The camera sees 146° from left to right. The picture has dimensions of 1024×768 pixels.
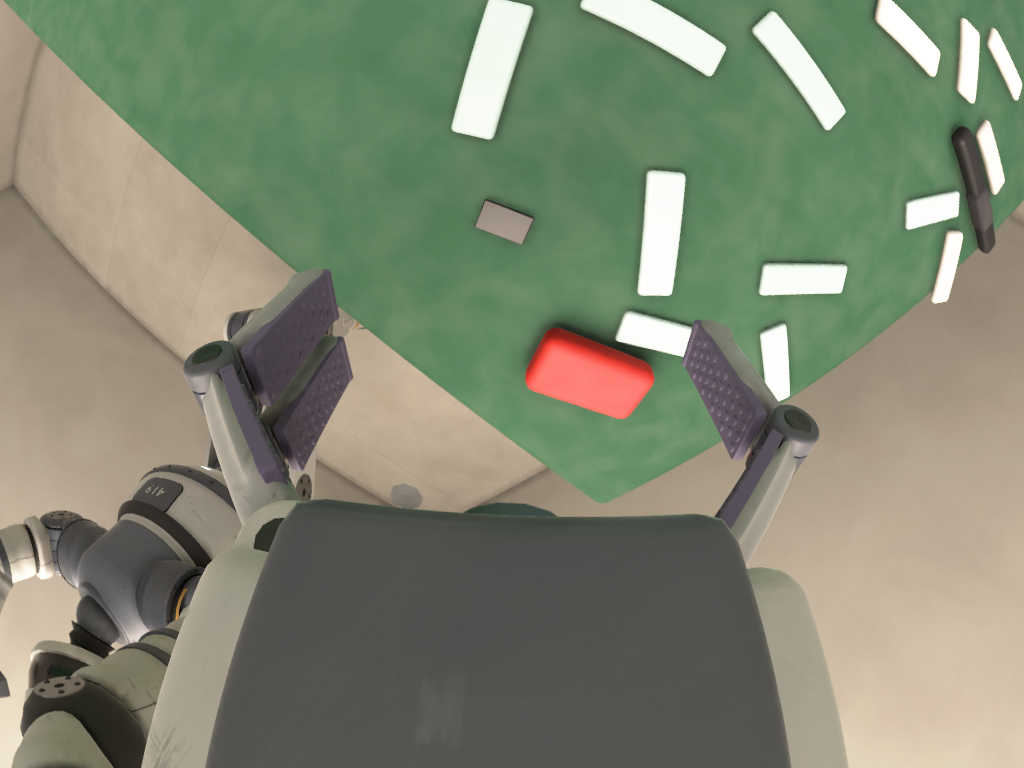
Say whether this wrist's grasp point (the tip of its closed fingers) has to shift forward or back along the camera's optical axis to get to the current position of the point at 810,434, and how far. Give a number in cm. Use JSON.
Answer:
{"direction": "back", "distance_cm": 5.1}

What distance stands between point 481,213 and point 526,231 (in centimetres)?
3.3

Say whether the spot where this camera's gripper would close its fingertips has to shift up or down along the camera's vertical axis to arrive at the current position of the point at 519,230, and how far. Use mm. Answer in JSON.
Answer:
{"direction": "up", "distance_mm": 87}

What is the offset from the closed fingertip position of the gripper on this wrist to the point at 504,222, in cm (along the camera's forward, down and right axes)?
(12.7, -9.2, -0.6)

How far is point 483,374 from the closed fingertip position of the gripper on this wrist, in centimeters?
21.6

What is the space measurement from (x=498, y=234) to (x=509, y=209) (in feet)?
0.064

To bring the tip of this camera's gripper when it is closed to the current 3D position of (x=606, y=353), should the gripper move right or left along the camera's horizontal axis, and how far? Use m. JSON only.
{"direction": "right", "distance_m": 0.072}

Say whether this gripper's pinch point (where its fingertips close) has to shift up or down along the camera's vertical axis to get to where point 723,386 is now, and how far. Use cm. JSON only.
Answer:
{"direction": "down", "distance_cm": 1.9}

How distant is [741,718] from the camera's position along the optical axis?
13 millimetres

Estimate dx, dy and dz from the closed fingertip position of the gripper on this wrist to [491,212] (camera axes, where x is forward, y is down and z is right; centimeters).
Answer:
(12.3, -9.8, -1.5)

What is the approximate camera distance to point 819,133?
19.5 centimetres

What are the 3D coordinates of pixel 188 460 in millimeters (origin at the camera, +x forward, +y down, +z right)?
(1158, 289, -1221)

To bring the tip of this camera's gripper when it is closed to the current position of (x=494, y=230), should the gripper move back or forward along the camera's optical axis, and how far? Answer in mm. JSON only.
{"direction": "forward", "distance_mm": 131}

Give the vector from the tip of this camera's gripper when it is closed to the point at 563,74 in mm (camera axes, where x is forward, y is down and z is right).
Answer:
(65, -174, 31)

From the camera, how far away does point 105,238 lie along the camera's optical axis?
36.95 inches

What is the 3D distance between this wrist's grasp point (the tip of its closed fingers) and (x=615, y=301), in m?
0.190

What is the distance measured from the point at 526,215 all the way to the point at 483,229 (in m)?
0.031

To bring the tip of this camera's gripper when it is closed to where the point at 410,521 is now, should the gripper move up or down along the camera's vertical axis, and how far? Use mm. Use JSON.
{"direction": "down", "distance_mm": 26}

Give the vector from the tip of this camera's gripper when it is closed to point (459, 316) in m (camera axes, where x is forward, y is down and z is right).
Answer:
(0.179, -0.035, -0.042)

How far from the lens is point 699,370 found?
122 mm
